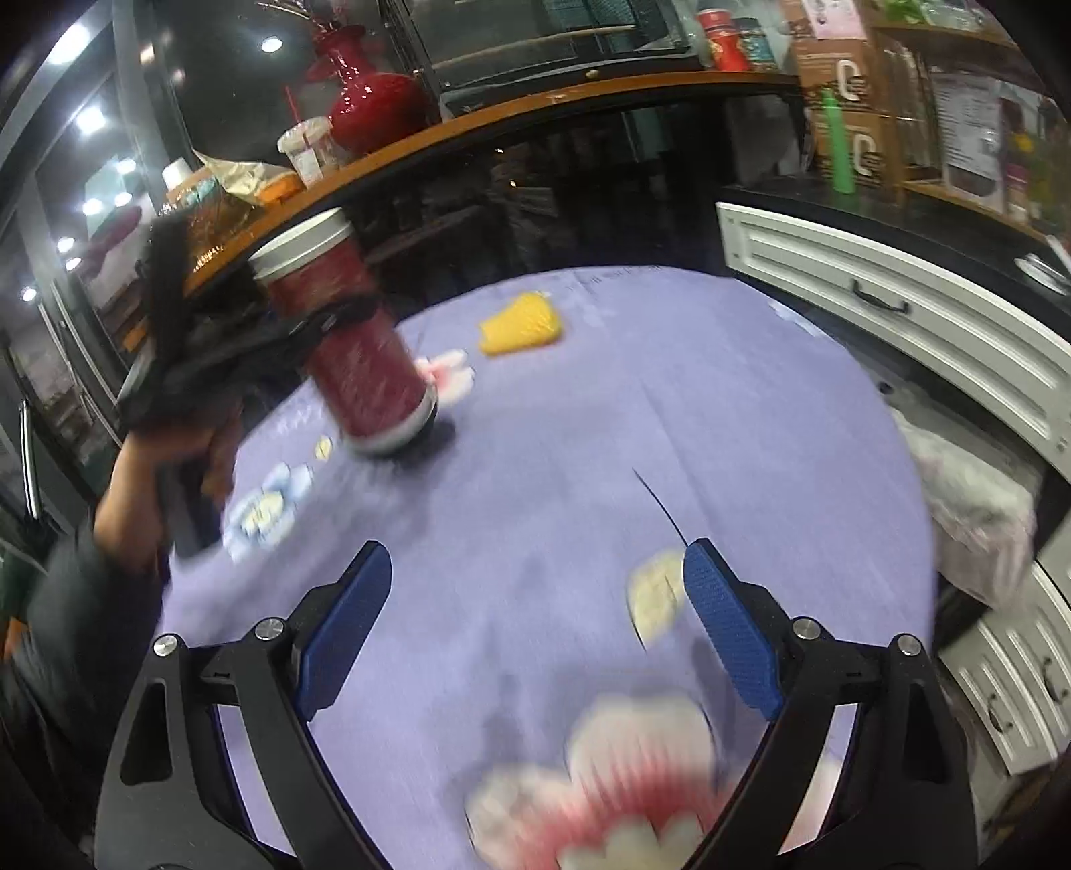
Edge to edge, how wide is the yellow wrapper? about 8.9 cm
In terms of depth, which comes first from the camera: the cup or the pale scrap? the pale scrap
For my depth test, please say which of the desk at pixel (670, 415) and the yellow wrapper is the farther object. the yellow wrapper
